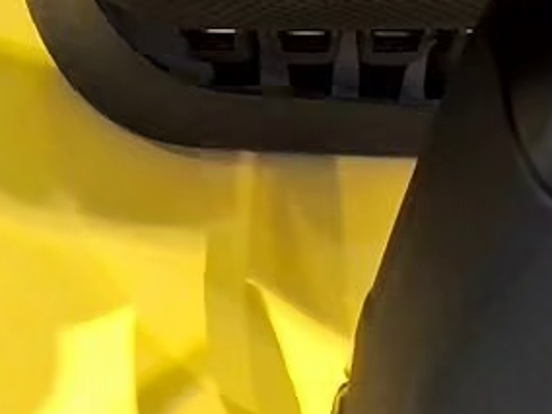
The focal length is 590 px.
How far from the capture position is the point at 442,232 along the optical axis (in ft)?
0.195

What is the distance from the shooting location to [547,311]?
0.173ft

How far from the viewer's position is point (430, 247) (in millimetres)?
61

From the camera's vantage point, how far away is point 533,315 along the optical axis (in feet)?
0.176

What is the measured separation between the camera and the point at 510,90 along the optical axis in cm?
5.1

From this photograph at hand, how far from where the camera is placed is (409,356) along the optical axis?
64mm

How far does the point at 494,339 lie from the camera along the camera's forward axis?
56mm

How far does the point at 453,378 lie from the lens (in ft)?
0.198

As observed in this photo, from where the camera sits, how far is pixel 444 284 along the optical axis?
5.9 centimetres
